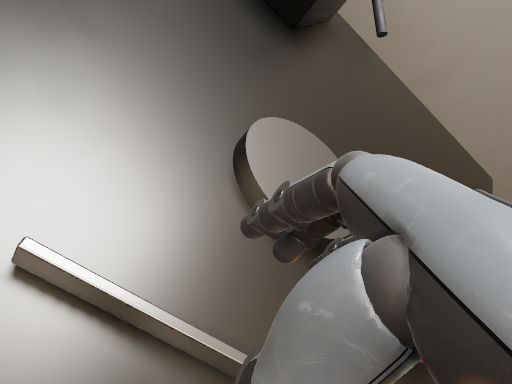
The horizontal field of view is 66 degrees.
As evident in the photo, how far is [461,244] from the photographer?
7.0 centimetres

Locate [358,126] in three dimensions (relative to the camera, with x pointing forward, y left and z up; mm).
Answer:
(727, -191, 122)

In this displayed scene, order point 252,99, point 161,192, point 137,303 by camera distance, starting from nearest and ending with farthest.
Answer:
point 137,303
point 161,192
point 252,99

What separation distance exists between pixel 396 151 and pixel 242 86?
366 mm

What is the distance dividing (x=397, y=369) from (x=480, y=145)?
2450mm

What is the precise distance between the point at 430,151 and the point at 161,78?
65.8 centimetres

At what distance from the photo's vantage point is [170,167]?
1.306ft

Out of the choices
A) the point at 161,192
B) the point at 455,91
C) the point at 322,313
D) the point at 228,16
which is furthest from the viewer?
the point at 455,91

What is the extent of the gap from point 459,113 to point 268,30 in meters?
1.819

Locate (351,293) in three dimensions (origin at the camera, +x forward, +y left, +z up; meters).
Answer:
(0.083, -0.020, -0.022)

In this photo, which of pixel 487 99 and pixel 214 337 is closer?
pixel 214 337

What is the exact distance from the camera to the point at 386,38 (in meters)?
2.182

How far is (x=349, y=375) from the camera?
84mm

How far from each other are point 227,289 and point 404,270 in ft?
0.958

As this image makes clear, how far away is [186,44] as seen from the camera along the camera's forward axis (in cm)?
54.0

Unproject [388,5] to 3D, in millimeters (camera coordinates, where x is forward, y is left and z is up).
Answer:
(2110, -716, 1007)

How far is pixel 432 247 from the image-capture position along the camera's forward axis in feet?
0.243

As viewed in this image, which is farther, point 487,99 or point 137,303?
point 487,99

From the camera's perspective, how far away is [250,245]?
0.403 m

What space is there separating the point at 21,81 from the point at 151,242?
0.187 m

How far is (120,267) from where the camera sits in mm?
309

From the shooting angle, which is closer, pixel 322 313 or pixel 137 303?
pixel 322 313

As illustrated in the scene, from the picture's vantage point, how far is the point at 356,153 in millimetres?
137
